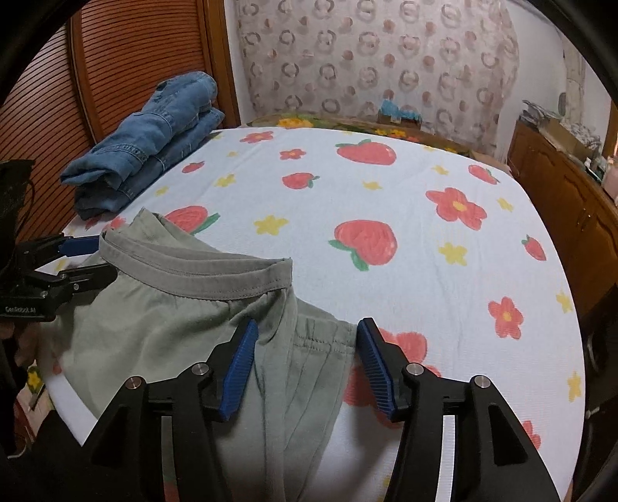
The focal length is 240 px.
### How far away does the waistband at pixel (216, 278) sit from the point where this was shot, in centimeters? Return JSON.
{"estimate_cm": 14}

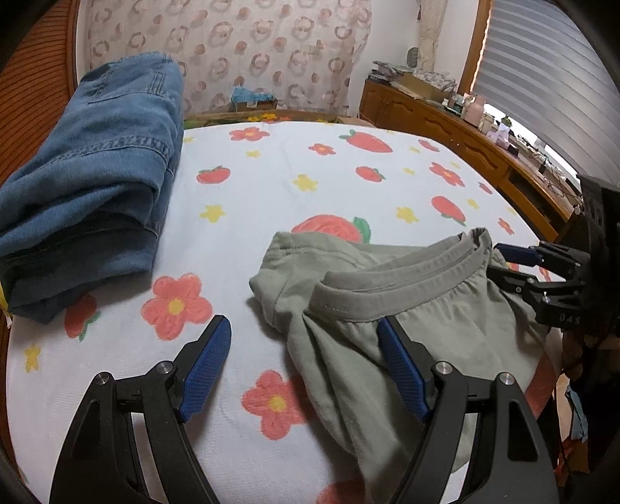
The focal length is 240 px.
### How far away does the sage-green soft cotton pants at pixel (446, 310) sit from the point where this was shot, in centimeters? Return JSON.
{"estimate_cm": 13}

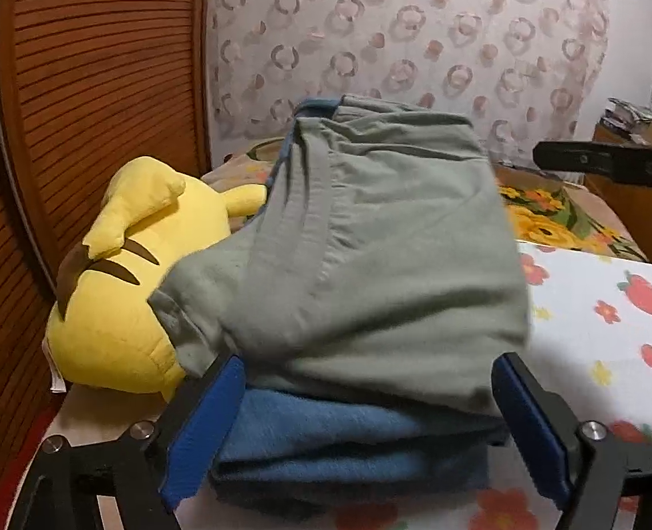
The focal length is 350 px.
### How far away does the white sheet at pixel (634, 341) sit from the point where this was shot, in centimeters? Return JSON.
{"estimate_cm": 24}

